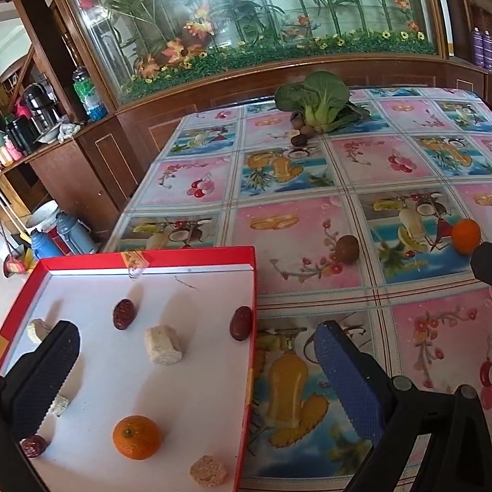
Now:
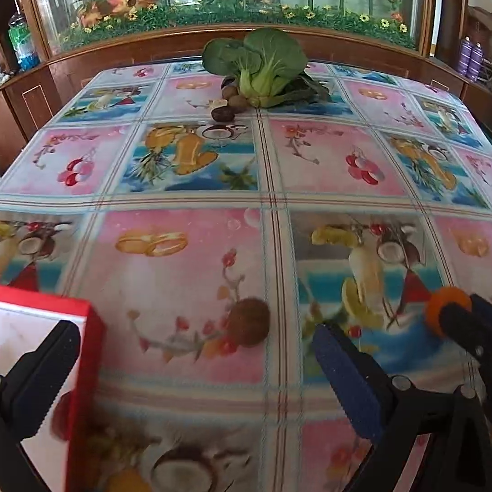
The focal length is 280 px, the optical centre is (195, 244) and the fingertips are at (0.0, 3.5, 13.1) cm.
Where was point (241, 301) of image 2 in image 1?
[341, 237]
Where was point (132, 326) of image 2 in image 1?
[274, 267]
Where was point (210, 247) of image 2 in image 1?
[313, 219]
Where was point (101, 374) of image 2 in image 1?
[259, 297]
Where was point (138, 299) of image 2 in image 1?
[274, 253]
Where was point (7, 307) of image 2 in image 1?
[175, 270]
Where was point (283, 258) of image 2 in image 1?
[359, 220]
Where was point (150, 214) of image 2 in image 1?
[269, 207]
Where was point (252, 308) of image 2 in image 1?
[351, 240]
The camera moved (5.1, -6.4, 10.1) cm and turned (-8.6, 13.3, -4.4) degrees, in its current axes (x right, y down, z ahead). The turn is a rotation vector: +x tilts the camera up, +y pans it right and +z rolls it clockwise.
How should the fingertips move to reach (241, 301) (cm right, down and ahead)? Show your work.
Match in image 1: (341, 237)
Lens distortion: noticeable, but triangulation still works here
With the camera's turn undone = (341, 237) rotated by (8.6, -13.3, 4.4) degrees = (269, 205)
Shift in y = 205 - 301 = -96 px
Pixels from centre = 205 - 244 = -39 px
Depth = (focal length * move down - pixels from centre * move ahead) / shift = (280 * (-6.4) - (-39) * 10.1) / (-96) = (-1792 - (-393.9)) / (-96) = -1398.1 / (-96) = 14.6 cm
Right of the camera = (x - centre x) * depth / focal length = (241 - 195) * 14.6 / 280 = 2.4 cm
Down from the camera = (y - centre y) * depth / focal length = (301 - 244) * 14.6 / 280 = 3.0 cm
Offset = (right, down, depth) - fingertips = (2.4, 3.0, 14.6) - (0.0, 3.5, 13.1) = (2.4, -0.5, 1.5) cm
Would closing now pinch that exact spot? no
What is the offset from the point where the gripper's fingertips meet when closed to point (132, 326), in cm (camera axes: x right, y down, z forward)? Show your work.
Match in image 1: (274, 267)
Lens distortion: small
With the camera's turn undone = (274, 267) rotated by (8.6, -13.3, 4.4) degrees = (207, 228)
Shift in y = 228 - 326 = -98 px
Pixels from centre = 228 - 244 = -16 px
Depth = (focal length * move down - pixels from centre * move ahead) / shift = (280 * (-6.4) - (-16) * 10.1) / (-98) = (-1792 - (-161.6)) / (-98) = -1630.4 / (-98) = 16.6 cm
Right of the camera: about -4.0 cm
Down from the camera: about 5.1 cm
Offset = (right, down, depth) - fingertips = (-4.0, 5.1, 16.6) - (0.0, 3.5, 13.1) = (-4.0, 1.6, 3.5) cm
Would closing now pinch that exact spot? no
